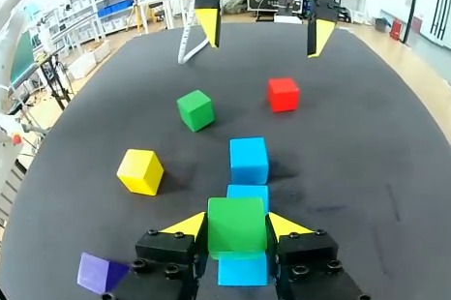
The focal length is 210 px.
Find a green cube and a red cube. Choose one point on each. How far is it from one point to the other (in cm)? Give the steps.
Green cube: at (195, 109), depth ≈ 21.1 cm
Red cube: at (284, 94), depth ≈ 23.1 cm
Difference in the image plane ≈ 9.9 cm
Depth difference = 23.1 − 21.1 = 2.0 cm
Total distance = √(difference in the image plane² + depth difference²) = √(9.9² + 2.0²) = 10.1 cm
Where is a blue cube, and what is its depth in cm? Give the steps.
Location: (248, 152)
Edge pixels: (230, 162), (267, 160)
Apparent size = √((267 − 230)² + (162 − 160)²) = 37 px
True size ≈ 2.9 cm
Distance = focal length × true size / apparent size = 210 × 2.9 / 37 = 16.5 cm
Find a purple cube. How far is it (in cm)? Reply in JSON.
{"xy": [99, 274], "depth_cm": 9.4}
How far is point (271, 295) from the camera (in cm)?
11.6
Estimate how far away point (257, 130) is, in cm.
22.8
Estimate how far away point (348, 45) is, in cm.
40.8
